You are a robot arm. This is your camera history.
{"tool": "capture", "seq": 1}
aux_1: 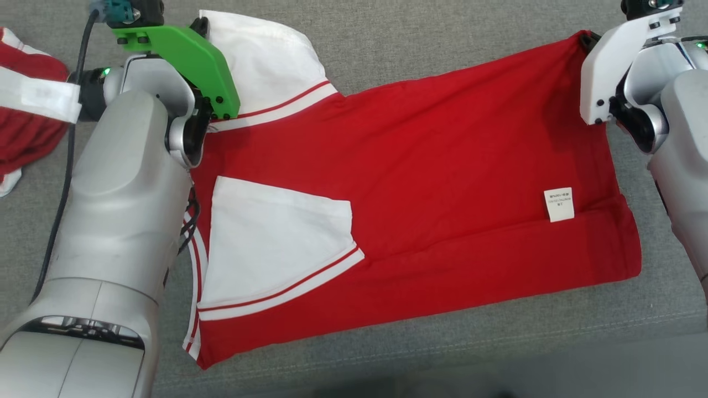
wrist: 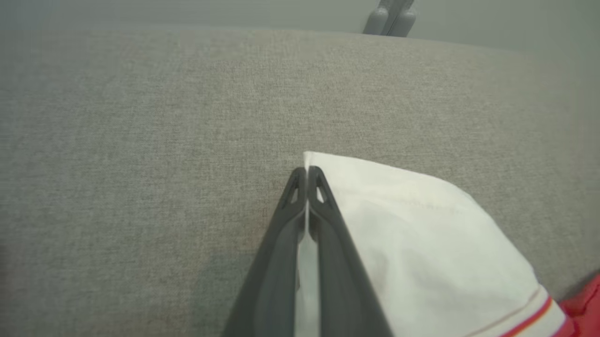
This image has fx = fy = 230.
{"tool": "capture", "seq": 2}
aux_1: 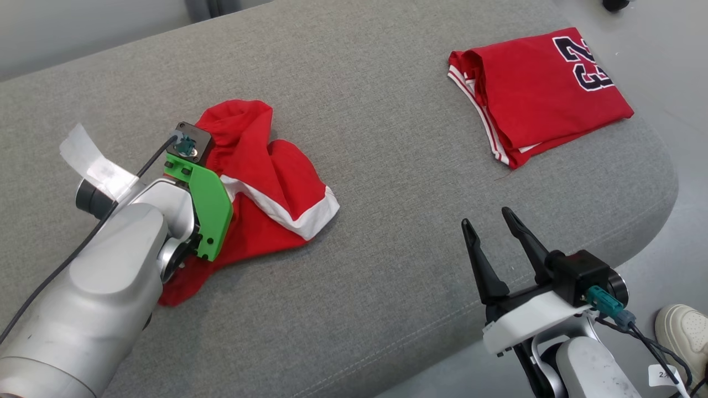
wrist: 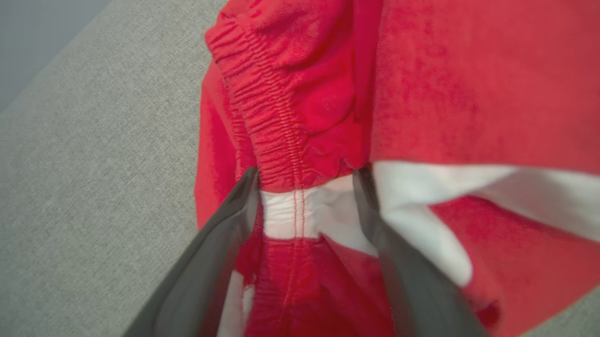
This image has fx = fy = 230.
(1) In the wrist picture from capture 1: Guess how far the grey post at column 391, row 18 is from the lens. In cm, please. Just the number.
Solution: 47.6
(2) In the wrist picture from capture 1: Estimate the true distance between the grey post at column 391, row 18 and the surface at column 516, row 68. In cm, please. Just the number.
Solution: 30.9
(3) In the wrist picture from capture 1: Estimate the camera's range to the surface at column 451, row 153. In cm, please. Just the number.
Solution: 16.5
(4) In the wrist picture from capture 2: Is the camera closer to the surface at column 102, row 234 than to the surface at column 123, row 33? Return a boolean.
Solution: True
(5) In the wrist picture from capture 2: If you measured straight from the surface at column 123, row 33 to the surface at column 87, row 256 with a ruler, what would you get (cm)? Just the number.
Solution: 16.2
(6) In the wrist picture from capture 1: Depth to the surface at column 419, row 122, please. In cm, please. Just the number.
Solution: 17.6
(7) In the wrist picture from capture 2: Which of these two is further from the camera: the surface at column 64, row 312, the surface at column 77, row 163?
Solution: surface at column 77, row 163
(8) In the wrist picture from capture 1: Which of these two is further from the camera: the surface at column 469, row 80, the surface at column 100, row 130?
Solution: surface at column 469, row 80
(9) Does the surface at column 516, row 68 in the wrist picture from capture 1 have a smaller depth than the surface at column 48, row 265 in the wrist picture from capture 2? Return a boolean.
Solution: False
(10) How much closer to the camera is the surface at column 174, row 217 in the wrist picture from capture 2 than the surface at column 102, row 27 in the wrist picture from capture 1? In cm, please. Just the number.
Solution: 5.1
